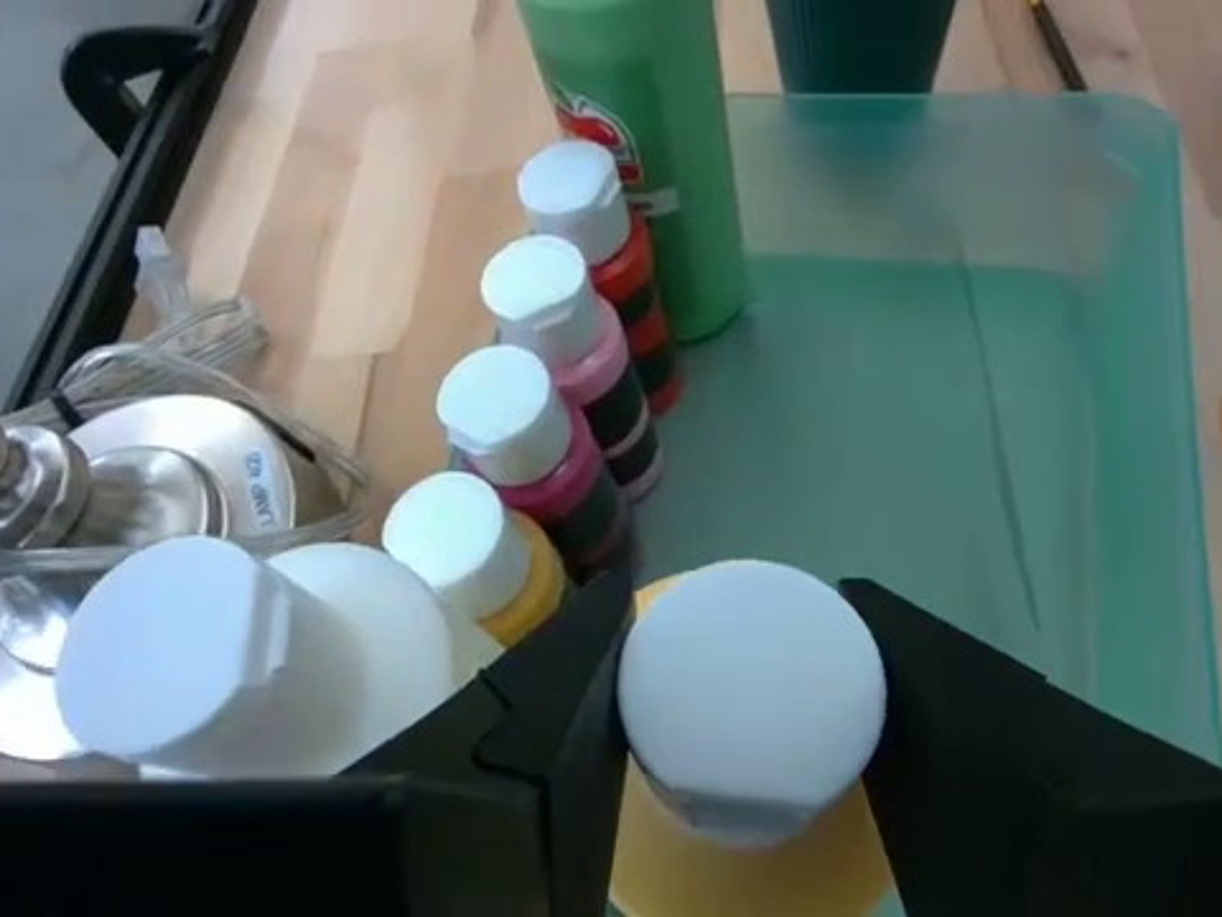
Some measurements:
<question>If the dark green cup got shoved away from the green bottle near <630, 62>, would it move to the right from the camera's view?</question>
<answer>Yes.</answer>
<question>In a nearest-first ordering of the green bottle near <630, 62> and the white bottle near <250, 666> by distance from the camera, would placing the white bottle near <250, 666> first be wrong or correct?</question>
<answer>Correct.</answer>
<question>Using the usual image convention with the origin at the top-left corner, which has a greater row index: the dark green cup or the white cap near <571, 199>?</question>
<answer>The white cap.</answer>
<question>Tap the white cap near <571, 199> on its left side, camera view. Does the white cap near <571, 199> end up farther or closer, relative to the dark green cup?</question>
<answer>Closer.</answer>
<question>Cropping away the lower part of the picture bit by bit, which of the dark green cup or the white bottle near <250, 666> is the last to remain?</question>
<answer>The dark green cup.</answer>
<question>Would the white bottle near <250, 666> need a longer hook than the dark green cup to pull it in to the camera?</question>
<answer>No.</answer>
